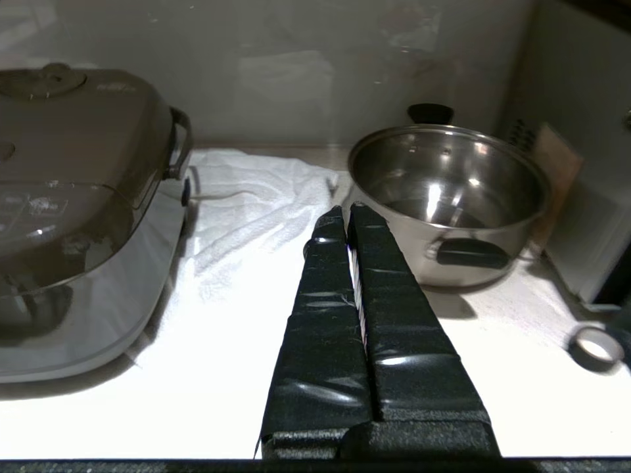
Prompt: Along the viewing direction, how far away is the spot at pixel column 111, row 28? Report lengths in inches. Round it.
Response: roughly 24 inches

Prompt: Which would the camera see as farther away: the spot at pixel column 114, row 239 or the spot at pixel column 223, row 199?
Response: the spot at pixel column 223, row 199

Prompt: I'm trying to figure out if the spot at pixel column 534, row 159 or the spot at pixel column 482, row 330 is closer to the camera. Which?
Response: the spot at pixel column 482, row 330

Prompt: For the spot at pixel column 530, row 203 and the spot at pixel column 31, row 331, how much farther from the camera is the first? Report lengths in inches. Round it.
Response: roughly 7 inches

Prompt: Tell me the distance between the spot at pixel column 31, row 331 and the spot at pixel column 111, row 28. Report lengths in inches. Round it.
Response: roughly 18 inches

Prompt: For the log: distance between the spot at pixel column 114, row 239 and the spot at pixel column 530, row 203? Report lengths in inches. Round it.
Response: roughly 18 inches

